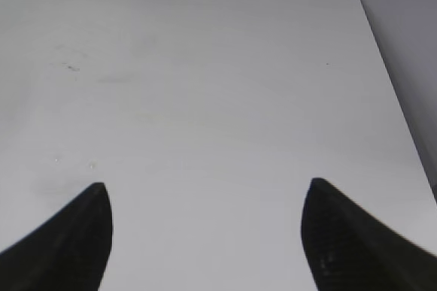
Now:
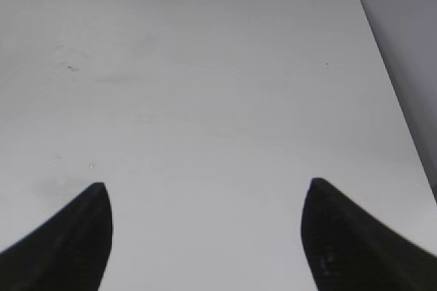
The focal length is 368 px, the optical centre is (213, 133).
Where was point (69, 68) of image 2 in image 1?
[69, 67]
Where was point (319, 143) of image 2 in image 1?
[319, 143]
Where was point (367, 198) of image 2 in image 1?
[367, 198]
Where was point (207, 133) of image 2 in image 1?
[206, 133]
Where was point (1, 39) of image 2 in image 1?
[1, 39]
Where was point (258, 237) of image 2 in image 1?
[257, 237]
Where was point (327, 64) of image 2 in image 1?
[327, 64]
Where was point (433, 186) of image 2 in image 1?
[433, 186]
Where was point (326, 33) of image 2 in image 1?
[326, 33]
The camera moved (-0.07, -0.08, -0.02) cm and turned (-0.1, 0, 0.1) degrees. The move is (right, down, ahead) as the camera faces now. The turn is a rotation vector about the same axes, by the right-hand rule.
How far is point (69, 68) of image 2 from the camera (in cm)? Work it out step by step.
In image 1: (69, 67)
Lens distortion: small
Corrected for the turn = (69, 67) rotated by (0.1, 0, -0.1) degrees = (69, 67)
Shift in y = 67 − 68 = -1 px, too small to triangulate
Depth ≈ 42.9 cm
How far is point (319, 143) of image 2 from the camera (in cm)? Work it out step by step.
In image 1: (319, 143)
Lens distortion: small
Corrected for the turn = (319, 143) rotated by (0.1, 0, -0.1) degrees = (319, 142)
Shift in y = 142 − 143 = -1 px, too small to triangulate
Depth ≈ 40.8 cm
